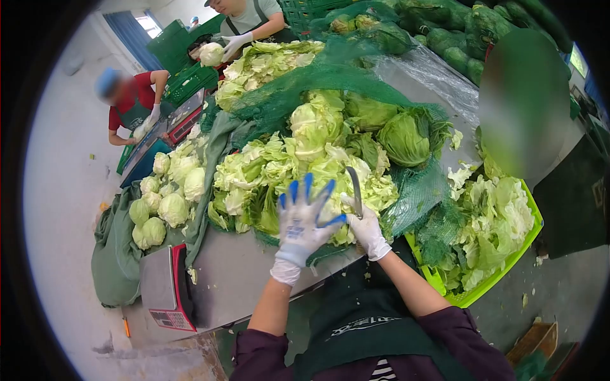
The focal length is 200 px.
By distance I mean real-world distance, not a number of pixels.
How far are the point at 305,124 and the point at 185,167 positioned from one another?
0.519 m

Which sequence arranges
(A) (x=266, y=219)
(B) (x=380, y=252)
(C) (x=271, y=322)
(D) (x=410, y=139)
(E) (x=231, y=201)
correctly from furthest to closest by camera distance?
1. (E) (x=231, y=201)
2. (A) (x=266, y=219)
3. (D) (x=410, y=139)
4. (B) (x=380, y=252)
5. (C) (x=271, y=322)

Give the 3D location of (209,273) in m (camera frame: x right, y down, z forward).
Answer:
(-0.382, 0.247, 0.546)

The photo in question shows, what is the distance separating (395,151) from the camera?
0.455 meters

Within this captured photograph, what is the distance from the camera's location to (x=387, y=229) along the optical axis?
47.1 centimetres

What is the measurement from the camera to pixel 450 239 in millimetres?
431

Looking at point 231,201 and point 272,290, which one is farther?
point 231,201

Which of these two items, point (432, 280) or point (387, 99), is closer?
point (387, 99)

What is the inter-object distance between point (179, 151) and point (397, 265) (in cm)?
114.6

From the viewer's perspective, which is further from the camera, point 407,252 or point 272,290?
point 407,252

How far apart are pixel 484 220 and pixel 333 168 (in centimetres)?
47.5

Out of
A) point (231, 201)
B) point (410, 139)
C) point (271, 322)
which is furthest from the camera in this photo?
point (231, 201)

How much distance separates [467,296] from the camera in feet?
1.493

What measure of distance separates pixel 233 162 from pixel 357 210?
1.346 feet

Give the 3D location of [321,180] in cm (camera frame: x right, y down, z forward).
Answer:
(-0.2, -4.9, 47.1)

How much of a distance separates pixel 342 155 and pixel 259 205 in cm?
26.4

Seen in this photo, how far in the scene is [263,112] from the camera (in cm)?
61.2

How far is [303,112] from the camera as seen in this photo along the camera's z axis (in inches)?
19.27

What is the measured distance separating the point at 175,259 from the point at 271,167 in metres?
0.481

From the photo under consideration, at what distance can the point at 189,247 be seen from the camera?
57.2 cm

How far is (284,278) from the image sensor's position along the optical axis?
324 mm

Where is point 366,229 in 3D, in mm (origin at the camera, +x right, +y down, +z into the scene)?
(90, 60, 395)

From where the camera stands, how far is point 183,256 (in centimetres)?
56.3
